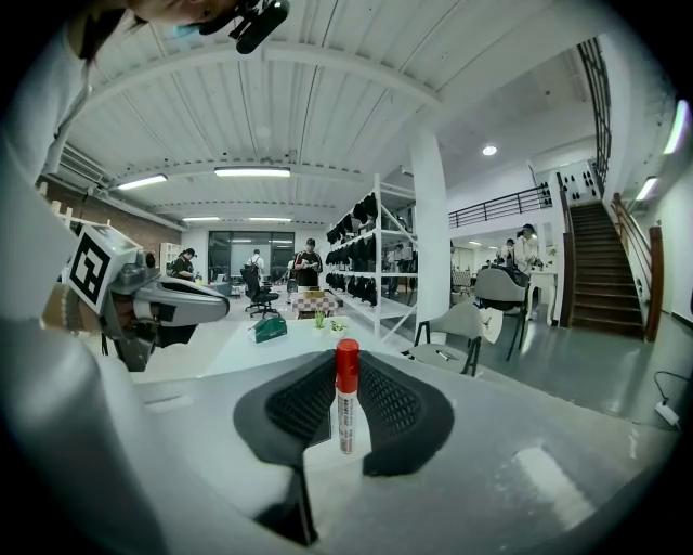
> Depth to the surface at (285, 158), please. In m, please. Roughly is fine. Answer in JSON.
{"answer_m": 2.2}
> What's the range from the camera to the surface at (207, 203) (m)? Roughly is fine. Answer in JSON.
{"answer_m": 3.4}
> Is the surface at (266, 265) more remote from the camera than the surface at (376, 294)? Answer in JSON.
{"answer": true}
> Give the depth of the surface at (383, 330) relative to the camera. In m, please. Roughly is fine. Answer in JSON.
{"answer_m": 2.2}
> The surface at (356, 145) — depth (m)? Roughly is fine. Answer in JSON.
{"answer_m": 2.0}
